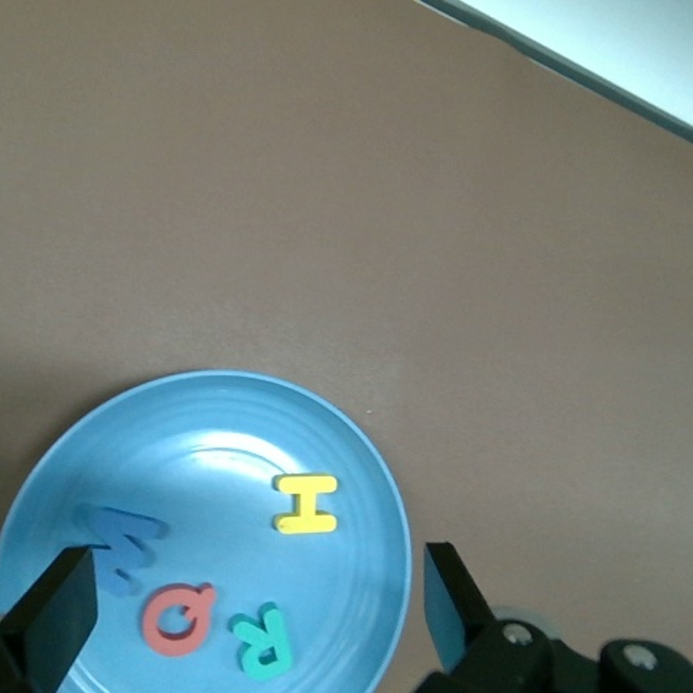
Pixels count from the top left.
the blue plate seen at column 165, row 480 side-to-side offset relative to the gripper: left by 54 millimeters
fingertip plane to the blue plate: 112 millimeters
